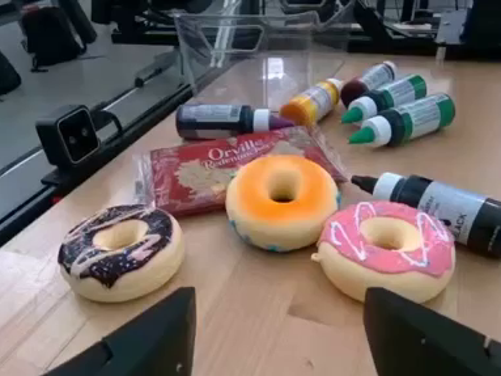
fingertips—the green cap at pixel column 365, row 136 distance?
A: 18.1in B: 25.9in C: 12.6in D: 8.8in
Answer: C
Please report the left/right offset of the yellow food-colour bottle at pixel column 313, row 104 from the gripper.
A: 2.3in to the right B: 2.3in to the left
Answer: A
Compute the distance from the fingertips to the small bottle at pixel column 484, row 220.
A: 4.1in B: 37.3in C: 8.5in D: 17.8in
Answer: C
Give the horizontal offset in the image from the fingertips to the red snack packet at pixel column 187, row 170.
A: 2.4in to the left B: 2.4in to the right
Answer: A
